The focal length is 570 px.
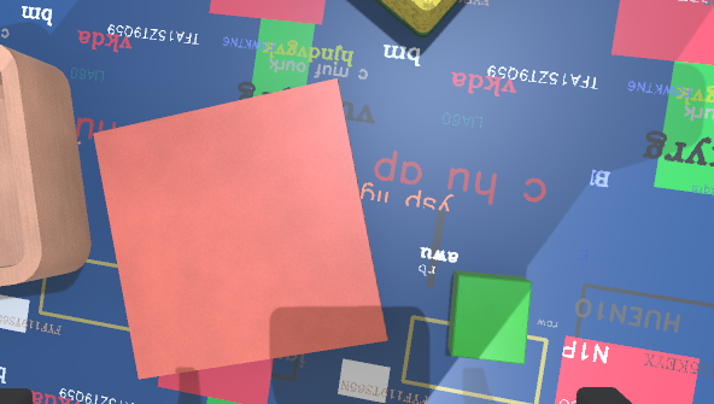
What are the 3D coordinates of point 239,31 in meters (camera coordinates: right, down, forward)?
(-0.048, -0.069, 0.229)

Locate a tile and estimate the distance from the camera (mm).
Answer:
[240, 232], 223 mm

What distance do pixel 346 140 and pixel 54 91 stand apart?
0.120 metres

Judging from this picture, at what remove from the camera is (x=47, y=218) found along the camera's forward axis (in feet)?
0.672

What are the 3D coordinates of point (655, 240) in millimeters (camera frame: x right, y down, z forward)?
(109, 14, 219)

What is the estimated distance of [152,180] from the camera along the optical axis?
8.89 inches

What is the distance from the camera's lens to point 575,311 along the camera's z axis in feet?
0.724

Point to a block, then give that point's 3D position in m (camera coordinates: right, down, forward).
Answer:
[489,316], at (0.047, 0.041, 0.207)

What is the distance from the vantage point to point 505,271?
0.730ft

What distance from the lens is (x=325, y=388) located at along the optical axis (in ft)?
0.743

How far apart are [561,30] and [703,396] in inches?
5.68

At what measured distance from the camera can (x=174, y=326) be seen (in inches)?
8.85

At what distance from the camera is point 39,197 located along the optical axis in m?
0.202

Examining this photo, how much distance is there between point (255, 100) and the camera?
22.3 cm
